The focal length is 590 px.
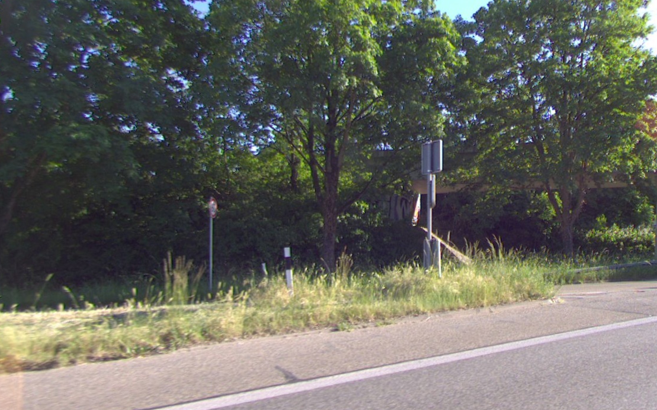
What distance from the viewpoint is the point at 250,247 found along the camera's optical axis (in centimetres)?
2422

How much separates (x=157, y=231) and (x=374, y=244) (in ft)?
29.8

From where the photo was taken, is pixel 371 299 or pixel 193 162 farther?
pixel 193 162

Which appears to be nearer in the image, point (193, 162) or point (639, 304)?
point (639, 304)

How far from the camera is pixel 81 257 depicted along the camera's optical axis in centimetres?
2571

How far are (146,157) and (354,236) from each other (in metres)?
8.65

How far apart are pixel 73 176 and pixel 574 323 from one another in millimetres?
18805

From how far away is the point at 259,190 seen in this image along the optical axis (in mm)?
26913

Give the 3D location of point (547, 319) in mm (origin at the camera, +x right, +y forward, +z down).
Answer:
(3569, 9189, 1804)

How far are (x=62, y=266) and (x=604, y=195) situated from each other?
3627 centimetres

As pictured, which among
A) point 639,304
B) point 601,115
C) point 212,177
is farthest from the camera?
point 212,177

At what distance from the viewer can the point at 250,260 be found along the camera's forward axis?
24.0 metres

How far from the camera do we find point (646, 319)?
9014 mm

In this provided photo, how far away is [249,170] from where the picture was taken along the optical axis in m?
30.0

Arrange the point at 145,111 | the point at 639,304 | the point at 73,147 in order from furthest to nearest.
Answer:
the point at 145,111
the point at 73,147
the point at 639,304

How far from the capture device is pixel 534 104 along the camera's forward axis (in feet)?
85.2

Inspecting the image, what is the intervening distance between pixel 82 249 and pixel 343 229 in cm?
1042

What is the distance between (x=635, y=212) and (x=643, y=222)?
1.34m

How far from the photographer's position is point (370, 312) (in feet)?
30.6

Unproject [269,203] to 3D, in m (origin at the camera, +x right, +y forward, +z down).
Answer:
(-2.34, 24.42, -0.04)

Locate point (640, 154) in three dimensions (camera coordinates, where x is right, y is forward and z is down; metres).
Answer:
(13.31, 23.75, -2.12)

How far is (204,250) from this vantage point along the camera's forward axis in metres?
23.9

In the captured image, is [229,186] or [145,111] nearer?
[145,111]
